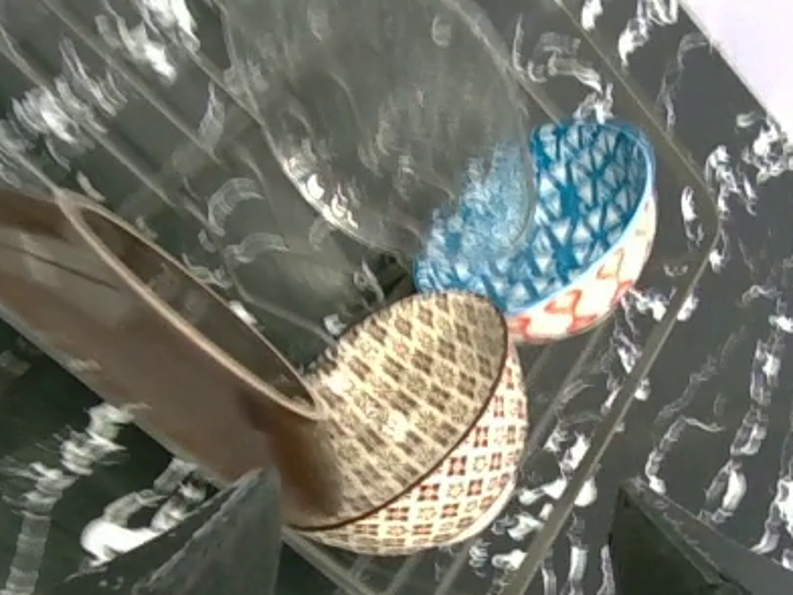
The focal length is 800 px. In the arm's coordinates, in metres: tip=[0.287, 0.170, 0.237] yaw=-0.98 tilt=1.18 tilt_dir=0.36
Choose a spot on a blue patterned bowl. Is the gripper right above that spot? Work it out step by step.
Blue patterned bowl: at (575, 221)
Going straight down, the gripper lands at: (200, 553)
Offset right in the image ~ 0.149 m
Offset up in the image ~ 0.154 m
Image right, in the arm's axes = (cos(yaw), sin(yaw)) = (cos(-0.98), sin(-0.98)) = (0.557, -0.830)
Image up, in the arm's axes = (-sin(yaw), cos(yaw)) = (0.830, 0.557)
Move = offset right * image right + offset up * image up = 0.149 * (0.557, -0.830) + 0.154 * (0.830, 0.557) = (0.211, -0.038) m
New position = tip + move = (0.287, 0.170) + (0.211, -0.038) = (0.498, 0.132) m
Length of the move = sqrt(0.211**2 + (-0.038)**2) = 0.214 m
Lined up (within 0.02 m)? 0.214 >= 0.02, so no
